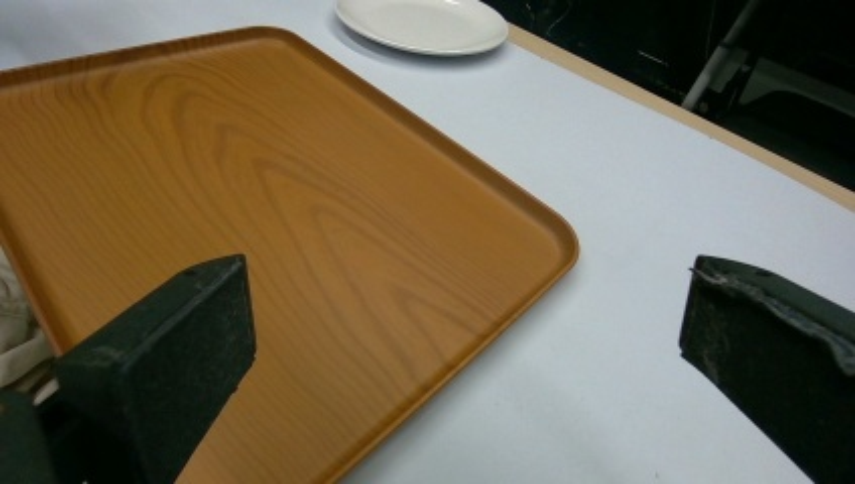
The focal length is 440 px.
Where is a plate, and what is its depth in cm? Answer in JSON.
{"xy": [438, 27], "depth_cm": 51.1}
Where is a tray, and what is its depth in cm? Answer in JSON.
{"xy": [200, 148], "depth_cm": 30.5}
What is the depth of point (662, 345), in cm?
25.0
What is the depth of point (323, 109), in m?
0.36
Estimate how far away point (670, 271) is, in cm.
29.3
